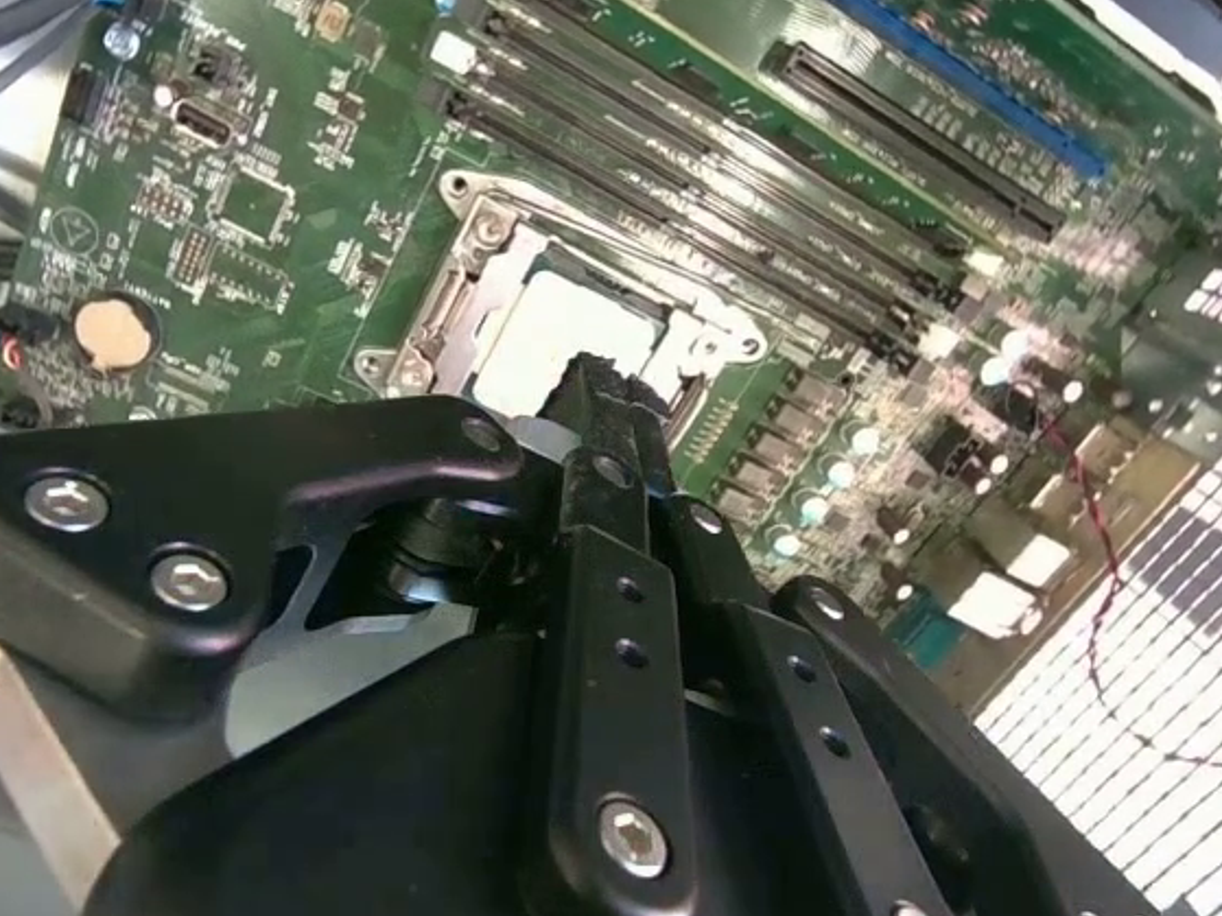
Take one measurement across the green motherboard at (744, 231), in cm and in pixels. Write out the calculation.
Actual size: about 29.3 cm
Endpoints: (71, 81), (1125, 316)
Size in the image = sqrt((1125 - 71)^2 + (316 - 81)^2) = 1080 px
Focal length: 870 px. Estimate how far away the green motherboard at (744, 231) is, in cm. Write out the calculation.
Depth = focal length * actual size / size in the image = 870 * 29.3 / 1080 = 23.6 cm
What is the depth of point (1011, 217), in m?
0.230
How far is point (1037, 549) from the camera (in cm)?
25.3
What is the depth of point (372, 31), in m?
0.211
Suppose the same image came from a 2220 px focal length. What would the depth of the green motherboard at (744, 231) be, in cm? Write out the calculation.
Depth = focal length * actual size / size in the image = 2220 * 29.3 / 1080 = 60.2 cm
